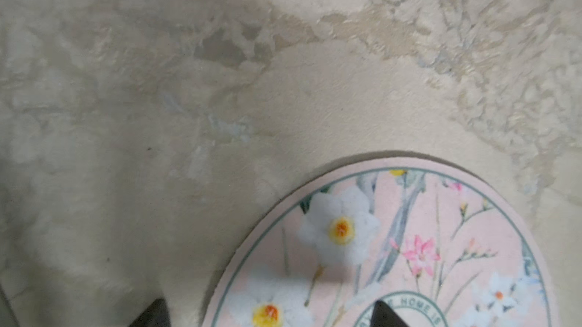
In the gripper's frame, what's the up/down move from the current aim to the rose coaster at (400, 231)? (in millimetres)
up by 20
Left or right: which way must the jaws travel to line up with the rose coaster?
right
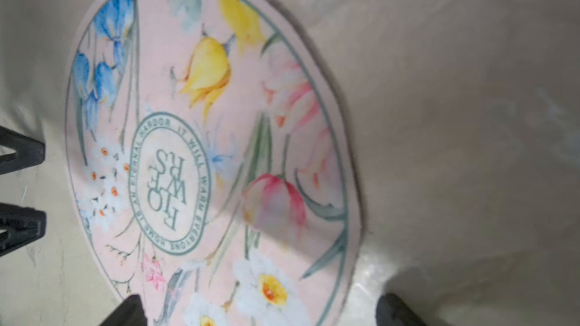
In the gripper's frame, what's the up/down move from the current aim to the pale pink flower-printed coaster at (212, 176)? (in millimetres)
up by 20
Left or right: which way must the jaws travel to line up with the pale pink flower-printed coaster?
left
